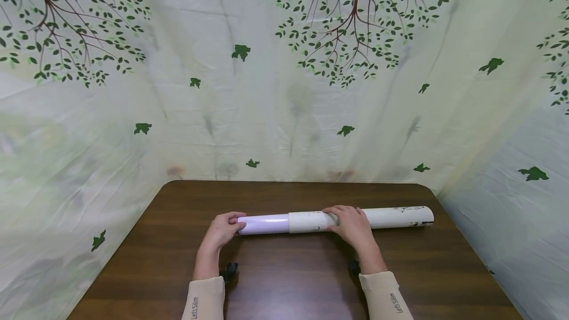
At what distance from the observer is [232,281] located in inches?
20.49

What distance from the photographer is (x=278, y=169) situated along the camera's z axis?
30.76 inches

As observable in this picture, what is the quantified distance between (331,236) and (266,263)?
21.1 centimetres

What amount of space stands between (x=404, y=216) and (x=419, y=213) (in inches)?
1.93

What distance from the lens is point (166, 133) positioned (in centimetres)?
66.6

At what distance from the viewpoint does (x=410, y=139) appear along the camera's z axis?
26.98 inches

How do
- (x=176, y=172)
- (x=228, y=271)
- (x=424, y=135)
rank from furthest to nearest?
(x=176, y=172)
(x=424, y=135)
(x=228, y=271)

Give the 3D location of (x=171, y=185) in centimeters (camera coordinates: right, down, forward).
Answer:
(-46.7, 11.0, 82.2)

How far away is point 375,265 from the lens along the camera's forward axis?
1.483 ft

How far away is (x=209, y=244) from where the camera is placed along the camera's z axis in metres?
0.475

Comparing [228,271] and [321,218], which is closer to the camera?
[228,271]

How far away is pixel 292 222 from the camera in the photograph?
60.2 centimetres

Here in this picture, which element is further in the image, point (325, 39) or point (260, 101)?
point (260, 101)

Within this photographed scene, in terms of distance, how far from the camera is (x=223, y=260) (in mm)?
566

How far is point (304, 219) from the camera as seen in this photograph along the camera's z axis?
0.609m

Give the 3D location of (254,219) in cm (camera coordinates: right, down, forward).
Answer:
(-10.9, 18.9, 60.6)

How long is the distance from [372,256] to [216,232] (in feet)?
1.173

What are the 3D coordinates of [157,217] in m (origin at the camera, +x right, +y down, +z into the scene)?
(-0.420, 0.199, 0.663)

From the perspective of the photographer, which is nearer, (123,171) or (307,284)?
(307,284)

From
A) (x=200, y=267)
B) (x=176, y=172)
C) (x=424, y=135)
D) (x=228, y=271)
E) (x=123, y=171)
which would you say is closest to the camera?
(x=200, y=267)

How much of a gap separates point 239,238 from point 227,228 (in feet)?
0.324

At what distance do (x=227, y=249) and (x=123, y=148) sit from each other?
43.1 cm

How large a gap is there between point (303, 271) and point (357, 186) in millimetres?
406
